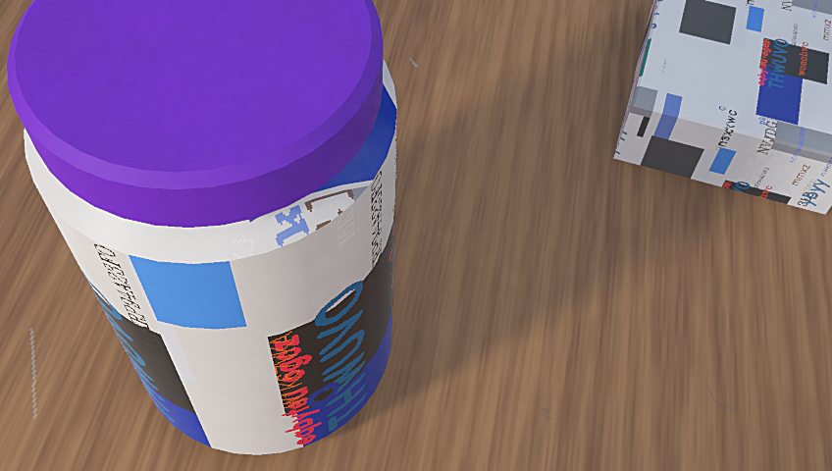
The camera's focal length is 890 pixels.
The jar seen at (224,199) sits 147 mm from the camera.
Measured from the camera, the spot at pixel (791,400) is 257 mm away.
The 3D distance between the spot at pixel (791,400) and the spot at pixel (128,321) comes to 186 mm.
